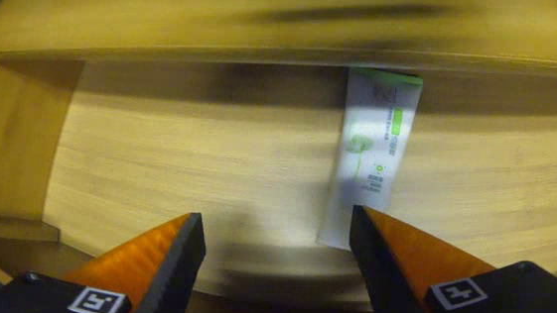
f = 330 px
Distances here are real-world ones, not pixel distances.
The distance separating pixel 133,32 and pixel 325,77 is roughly one hundred forty-five millimetres.
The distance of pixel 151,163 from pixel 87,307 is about one hundred ninety-eight millimetres.
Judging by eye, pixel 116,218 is two hundred fifty-four millimetres from the camera.
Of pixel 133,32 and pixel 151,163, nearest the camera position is pixel 133,32.
